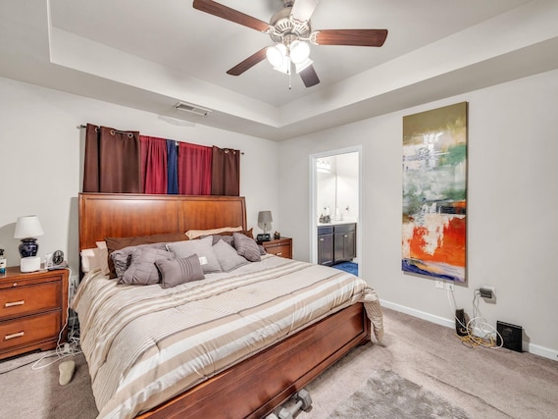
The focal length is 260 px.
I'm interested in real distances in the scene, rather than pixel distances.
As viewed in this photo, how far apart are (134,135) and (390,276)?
372cm

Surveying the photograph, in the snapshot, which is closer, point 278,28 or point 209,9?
point 209,9

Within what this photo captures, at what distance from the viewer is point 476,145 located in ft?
8.86

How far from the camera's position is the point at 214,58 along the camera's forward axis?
105 inches

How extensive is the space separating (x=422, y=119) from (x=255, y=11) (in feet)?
7.13

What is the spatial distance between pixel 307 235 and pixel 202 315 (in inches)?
120

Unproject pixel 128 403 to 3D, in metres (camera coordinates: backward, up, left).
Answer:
(-1.06, -0.81, 0.63)

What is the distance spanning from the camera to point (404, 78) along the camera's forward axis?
8.66 ft

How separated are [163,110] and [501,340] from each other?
4.51 metres

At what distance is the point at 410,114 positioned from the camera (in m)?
3.15

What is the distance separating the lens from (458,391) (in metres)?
1.89

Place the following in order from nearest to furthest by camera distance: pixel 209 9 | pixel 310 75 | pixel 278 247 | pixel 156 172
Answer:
pixel 209 9 → pixel 310 75 → pixel 156 172 → pixel 278 247

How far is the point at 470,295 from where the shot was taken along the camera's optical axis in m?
2.76

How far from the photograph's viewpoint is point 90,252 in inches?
107

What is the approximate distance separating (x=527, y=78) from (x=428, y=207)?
1457mm

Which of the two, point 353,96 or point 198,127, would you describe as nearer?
point 353,96

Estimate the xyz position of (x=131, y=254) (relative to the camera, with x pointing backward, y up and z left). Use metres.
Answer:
(-2.34, -0.41, 1.36)

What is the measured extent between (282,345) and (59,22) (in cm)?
315

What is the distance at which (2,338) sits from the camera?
2.14 metres

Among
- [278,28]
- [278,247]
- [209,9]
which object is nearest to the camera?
[209,9]

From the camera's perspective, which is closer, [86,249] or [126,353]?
[126,353]

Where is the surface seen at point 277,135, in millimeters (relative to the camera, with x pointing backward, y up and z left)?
(-4491, 1296, 39)

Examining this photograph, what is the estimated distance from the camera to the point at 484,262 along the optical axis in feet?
8.77
